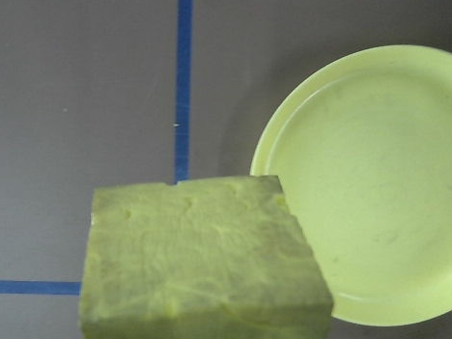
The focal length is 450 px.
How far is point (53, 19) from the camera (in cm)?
31.1
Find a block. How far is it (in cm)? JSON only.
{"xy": [204, 279], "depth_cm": 10.9}
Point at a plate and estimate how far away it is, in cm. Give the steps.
Pixel: (379, 189)
Edges: (360, 51), (360, 324)
Size in the image = 324 - 51 = 273 px
True size ≈ 18.2 cm
Distance = focal length · true size / size in the image = 450 · 18.2 / 273 = 30.0 cm
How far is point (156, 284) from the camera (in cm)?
10.8
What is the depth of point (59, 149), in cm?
32.1
